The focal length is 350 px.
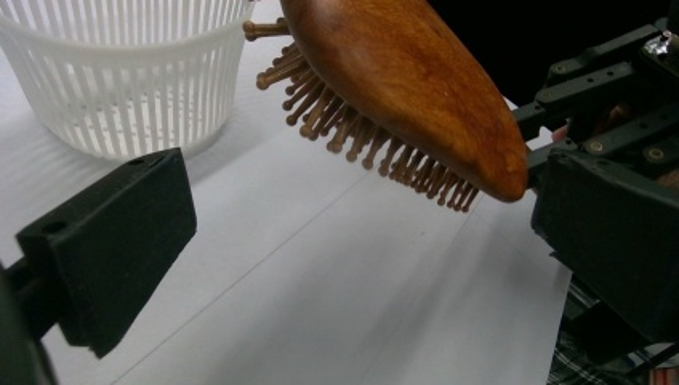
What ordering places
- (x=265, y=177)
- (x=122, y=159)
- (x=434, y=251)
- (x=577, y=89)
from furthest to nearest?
(x=434, y=251) > (x=265, y=177) > (x=122, y=159) > (x=577, y=89)

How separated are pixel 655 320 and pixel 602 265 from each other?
1.2 centimetres

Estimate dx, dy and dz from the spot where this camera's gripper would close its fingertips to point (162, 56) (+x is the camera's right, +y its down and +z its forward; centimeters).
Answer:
(-9.1, -6.2, 6.1)

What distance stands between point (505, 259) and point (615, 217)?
0.26 metres

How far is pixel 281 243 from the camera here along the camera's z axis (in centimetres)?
23.6

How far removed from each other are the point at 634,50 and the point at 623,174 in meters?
0.17

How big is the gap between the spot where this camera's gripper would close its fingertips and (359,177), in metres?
0.19

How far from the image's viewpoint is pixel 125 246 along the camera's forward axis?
0.07 m

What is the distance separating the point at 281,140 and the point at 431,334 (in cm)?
18.7

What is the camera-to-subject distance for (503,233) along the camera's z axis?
32.7 cm

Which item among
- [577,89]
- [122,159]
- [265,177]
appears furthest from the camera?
[265,177]

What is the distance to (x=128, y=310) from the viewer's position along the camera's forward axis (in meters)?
0.07

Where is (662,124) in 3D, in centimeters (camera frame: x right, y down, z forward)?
(14.9, -3.2, 16.0)

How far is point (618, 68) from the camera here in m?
0.18

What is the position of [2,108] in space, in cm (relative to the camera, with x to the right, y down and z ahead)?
(-21.2, -5.3, 21.8)

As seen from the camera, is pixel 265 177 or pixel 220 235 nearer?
pixel 220 235

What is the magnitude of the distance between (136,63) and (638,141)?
0.780ft

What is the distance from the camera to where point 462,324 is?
25.1 centimetres

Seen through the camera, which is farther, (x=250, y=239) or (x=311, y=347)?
(x=250, y=239)

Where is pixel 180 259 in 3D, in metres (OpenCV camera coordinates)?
(-0.095, 0.039, 0.205)

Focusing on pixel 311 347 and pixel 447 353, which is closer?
pixel 311 347

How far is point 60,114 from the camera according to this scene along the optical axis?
0.19m

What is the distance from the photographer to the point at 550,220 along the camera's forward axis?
0.08m

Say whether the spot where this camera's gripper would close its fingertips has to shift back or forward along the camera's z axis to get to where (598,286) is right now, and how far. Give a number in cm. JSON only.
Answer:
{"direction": "back", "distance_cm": 3.4}

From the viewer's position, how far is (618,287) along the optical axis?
68mm

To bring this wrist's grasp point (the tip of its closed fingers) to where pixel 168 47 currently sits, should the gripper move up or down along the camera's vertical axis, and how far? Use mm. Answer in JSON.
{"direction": "up", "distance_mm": 66}

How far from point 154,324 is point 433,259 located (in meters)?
0.20
